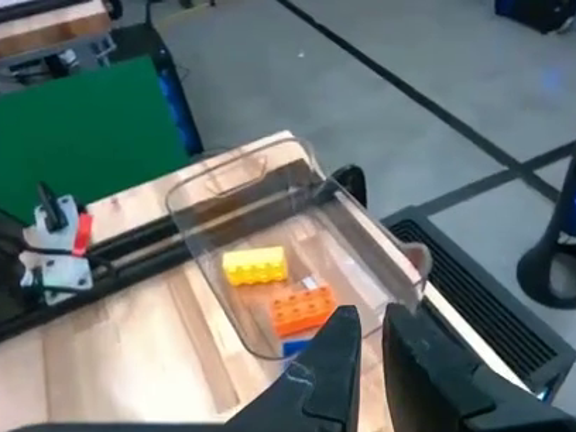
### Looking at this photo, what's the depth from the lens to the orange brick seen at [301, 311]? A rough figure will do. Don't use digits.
four hundred forty-nine millimetres

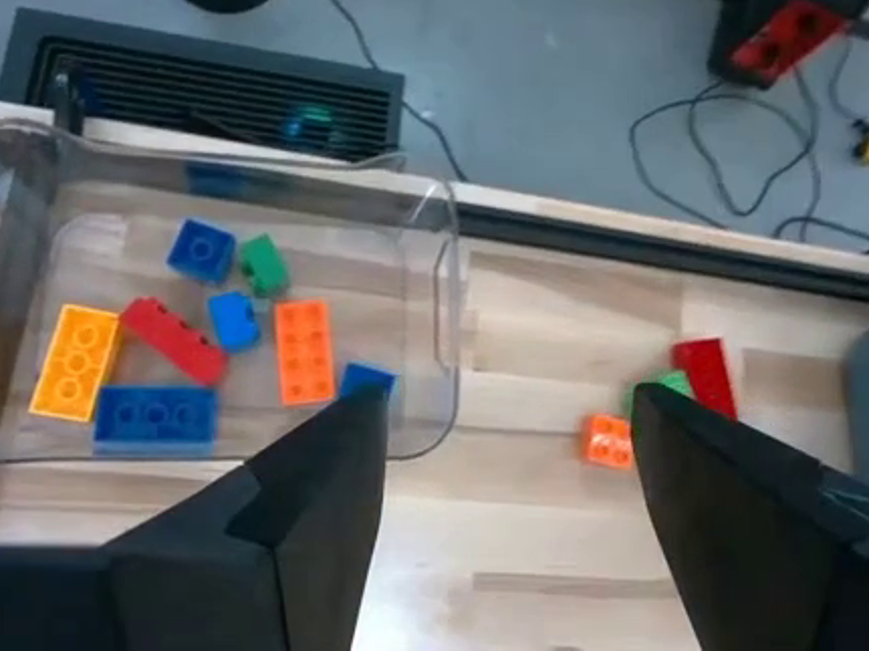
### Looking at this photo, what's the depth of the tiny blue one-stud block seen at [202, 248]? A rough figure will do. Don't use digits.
four hundred thirteen millimetres

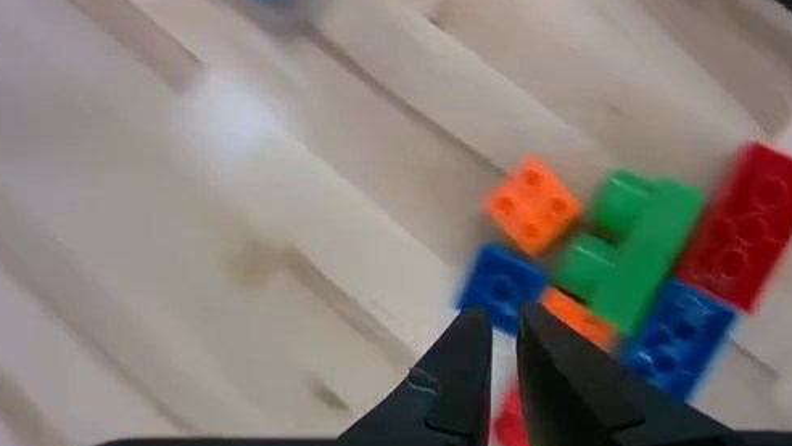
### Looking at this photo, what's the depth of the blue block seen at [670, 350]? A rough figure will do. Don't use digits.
two hundred fifteen millimetres

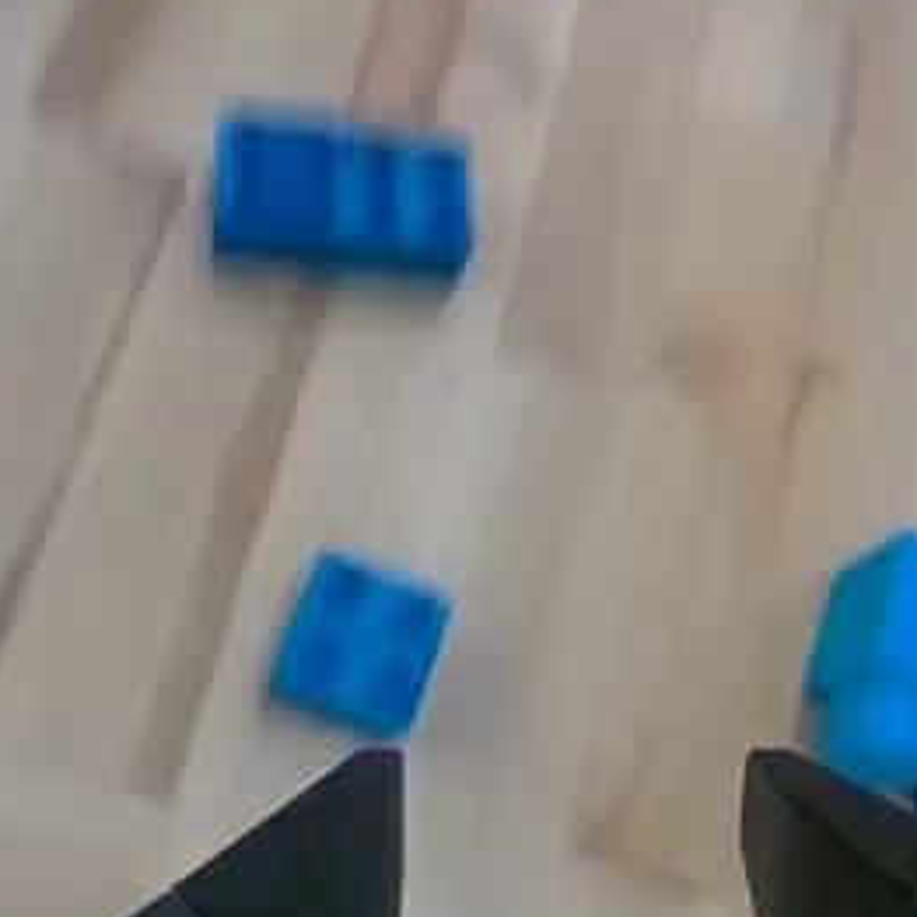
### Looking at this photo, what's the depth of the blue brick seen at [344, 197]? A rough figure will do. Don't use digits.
two hundred seventy-four millimetres

